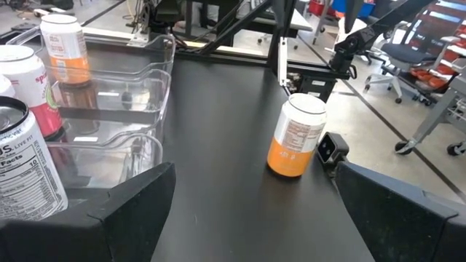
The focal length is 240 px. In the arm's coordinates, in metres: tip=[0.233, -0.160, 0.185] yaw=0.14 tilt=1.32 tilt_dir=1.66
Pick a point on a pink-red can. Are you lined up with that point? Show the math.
Pink-red can: pixel (22, 65)
Where the gripper would land, going straight down: below the picture
Error right in the picture ≈ -0.267 m
Error up in the picture ≈ 0.209 m
Picture right, in the arm's axes = (cos(yaw), sin(yaw)) = (cos(0.14), sin(0.14)) = (0.990, 0.140)
Picture up, in the arm's axes = (-sin(yaw), cos(yaw)) = (-0.140, 0.990)
Move = error right · picture right + error up · picture up = -0.267 · (0.990, 0.140) + 0.209 · (-0.140, 0.990) = (-0.294, 0.170) m
Target = tip + move = (0.233, -0.160) + (-0.294, 0.170) = (-0.061, 0.010) m
Distance to move = √((-0.294)² + 0.170²) = 0.340 m
Lined up (within 0.02 m)? 0.340 ≥ 0.02, so no
